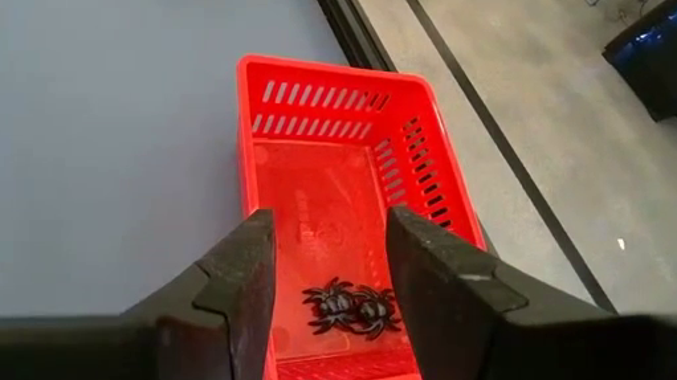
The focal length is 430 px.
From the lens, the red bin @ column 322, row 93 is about 0.238 m away.
